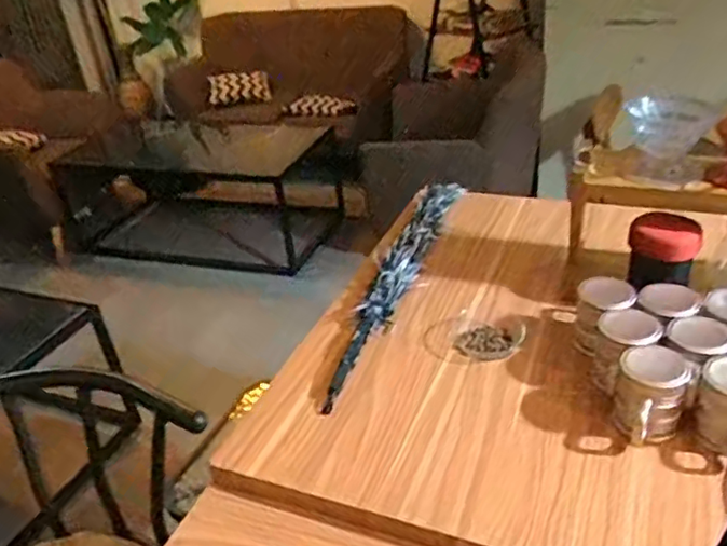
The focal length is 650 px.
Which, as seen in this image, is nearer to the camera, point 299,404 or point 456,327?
point 299,404

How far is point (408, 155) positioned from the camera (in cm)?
256.1

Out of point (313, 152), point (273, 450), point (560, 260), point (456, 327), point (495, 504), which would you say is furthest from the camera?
point (313, 152)

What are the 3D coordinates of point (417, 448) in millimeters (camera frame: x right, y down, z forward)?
(65, 209, 780)

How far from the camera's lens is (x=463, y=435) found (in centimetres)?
79.4

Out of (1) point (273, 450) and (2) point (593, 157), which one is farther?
(2) point (593, 157)

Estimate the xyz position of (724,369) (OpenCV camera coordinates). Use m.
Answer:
(0.398, 0.106, 0.721)

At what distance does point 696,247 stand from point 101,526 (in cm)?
98.5

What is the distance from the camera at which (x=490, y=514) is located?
69.8 cm

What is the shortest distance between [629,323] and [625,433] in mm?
131

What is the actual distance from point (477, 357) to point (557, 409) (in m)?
0.135

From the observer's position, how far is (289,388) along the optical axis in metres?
0.908

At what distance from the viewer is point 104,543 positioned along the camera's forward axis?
1.007m

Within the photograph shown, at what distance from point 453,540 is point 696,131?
557 millimetres

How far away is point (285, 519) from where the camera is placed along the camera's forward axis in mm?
742

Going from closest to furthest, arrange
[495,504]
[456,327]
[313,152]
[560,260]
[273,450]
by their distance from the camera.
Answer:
[495,504]
[273,450]
[456,327]
[560,260]
[313,152]

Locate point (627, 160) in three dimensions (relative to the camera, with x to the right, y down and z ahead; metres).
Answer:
(0.359, -0.153, 0.891)

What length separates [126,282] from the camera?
2560 millimetres

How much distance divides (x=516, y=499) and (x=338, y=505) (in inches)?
7.69

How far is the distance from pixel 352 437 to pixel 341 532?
0.374 feet

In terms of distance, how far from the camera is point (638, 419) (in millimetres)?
738

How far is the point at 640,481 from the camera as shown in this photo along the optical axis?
0.704 m

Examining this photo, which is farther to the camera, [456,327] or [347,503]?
[456,327]
